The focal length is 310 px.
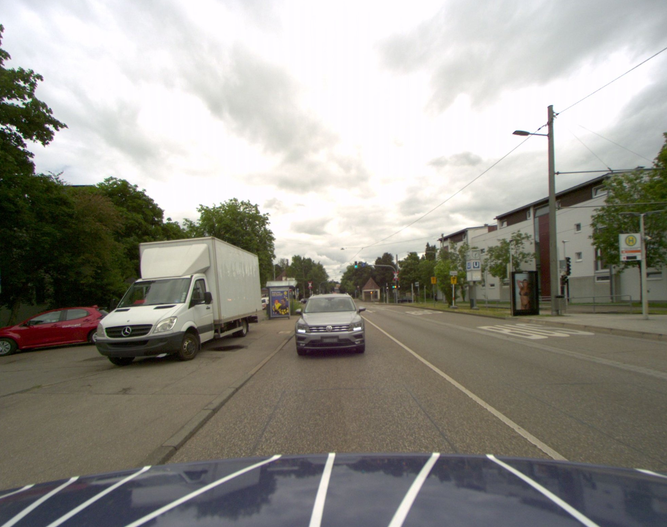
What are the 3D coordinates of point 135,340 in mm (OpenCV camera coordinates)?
(-4353, 1696, 6567)

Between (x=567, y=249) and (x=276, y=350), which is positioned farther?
(x=567, y=249)

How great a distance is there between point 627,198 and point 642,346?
1908cm

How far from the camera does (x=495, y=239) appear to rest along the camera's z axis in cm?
4187

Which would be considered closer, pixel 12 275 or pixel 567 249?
pixel 12 275

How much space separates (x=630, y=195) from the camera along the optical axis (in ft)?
73.0

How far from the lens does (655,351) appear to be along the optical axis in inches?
295

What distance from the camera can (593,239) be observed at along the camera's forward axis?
1107 inches

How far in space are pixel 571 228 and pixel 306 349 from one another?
3337 centimetres

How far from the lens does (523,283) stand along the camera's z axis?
15.9 m

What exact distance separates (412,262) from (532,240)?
1104 inches

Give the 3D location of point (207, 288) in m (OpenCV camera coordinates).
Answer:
(-3.77, 0.77, 9.13)

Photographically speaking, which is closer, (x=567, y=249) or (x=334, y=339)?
(x=334, y=339)

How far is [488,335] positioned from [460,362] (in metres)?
5.45

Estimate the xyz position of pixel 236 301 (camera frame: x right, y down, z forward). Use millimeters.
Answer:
(-3416, 1366, 10634)

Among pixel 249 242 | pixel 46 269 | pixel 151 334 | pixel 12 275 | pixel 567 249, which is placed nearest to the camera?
pixel 151 334

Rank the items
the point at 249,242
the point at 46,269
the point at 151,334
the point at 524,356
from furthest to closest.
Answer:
the point at 249,242 → the point at 46,269 → the point at 524,356 → the point at 151,334

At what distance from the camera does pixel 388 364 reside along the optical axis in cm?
714

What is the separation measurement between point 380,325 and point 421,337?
4.74 m

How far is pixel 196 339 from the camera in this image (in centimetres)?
786

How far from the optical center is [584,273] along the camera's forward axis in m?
28.8

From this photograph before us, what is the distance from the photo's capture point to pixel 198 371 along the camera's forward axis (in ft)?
22.4

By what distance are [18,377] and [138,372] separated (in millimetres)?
2891
